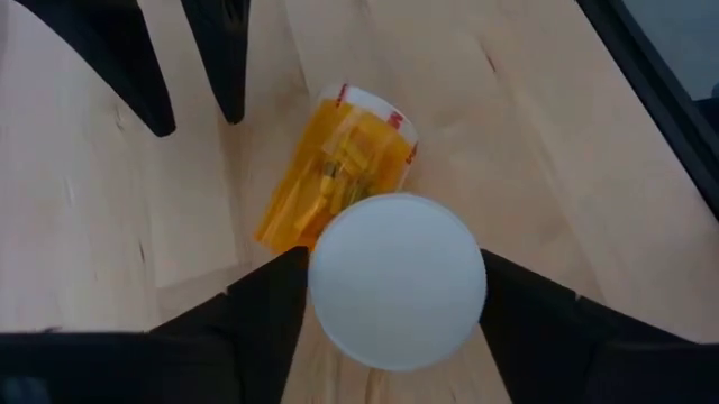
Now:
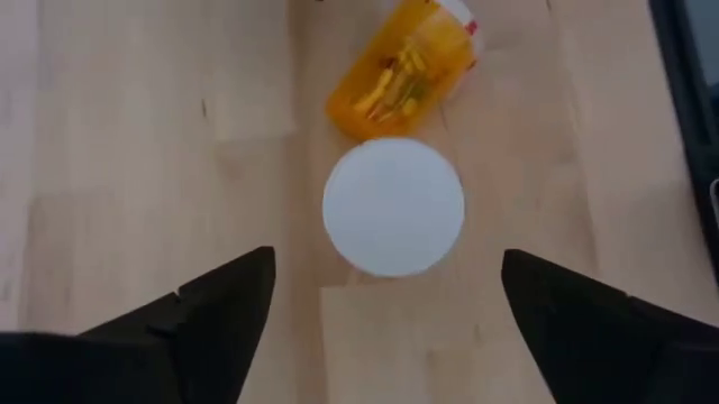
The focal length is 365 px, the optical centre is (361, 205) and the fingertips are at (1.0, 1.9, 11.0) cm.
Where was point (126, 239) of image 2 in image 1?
out of view
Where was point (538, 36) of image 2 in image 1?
[487, 101]
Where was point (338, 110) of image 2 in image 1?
[276, 234]
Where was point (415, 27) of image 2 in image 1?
[332, 134]
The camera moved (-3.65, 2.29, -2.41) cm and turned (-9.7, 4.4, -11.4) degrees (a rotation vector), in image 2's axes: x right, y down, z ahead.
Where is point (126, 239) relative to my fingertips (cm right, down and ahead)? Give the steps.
In image 1: out of view, so can't triangulate
Estimated depth: about 18.1 cm
Right of the camera = (x - centre x) * depth / focal length = (126 - 361) * 18.1 / 365 = -11.7 cm
Down from the camera = (y - centre y) * depth / focal length = (239 - 205) * 18.1 / 365 = 1.7 cm
Offset = (right, down, depth) - fingertips = (-11.7, 1.7, 18.1) - (1.0, 1.9, 11.0) = (-12.7, -0.2, 7.1) cm
Between the fingers? no
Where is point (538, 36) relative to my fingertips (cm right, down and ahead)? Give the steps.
In image 1: (487, 101)
Lens distortion: small
Without the rotation = (487, 101) rotated by (9.7, -4.4, 11.4) degrees = (488, 60)
Shift in x = 488 - 538 = -50 px
Pixels from centre = 488 - 361 = 127 px
Depth = (focal length * move right - pixels from centre * move ahead) / shift = (365 * (-3.65) - 127 * (-2.41)) / (-50) = (-1332.25 - (-306.07)) / (-50) = -1026.18 / (-50) = 20.5 cm
Right of the camera: about 10.0 cm
Down from the camera: about -9.6 cm
Offset = (right, down, depth) - fingertips = (10.0, -9.6, 20.5) - (1.0, 1.9, 11.0) = (9.0, -11.5, 9.5) cm
Between the fingers? no
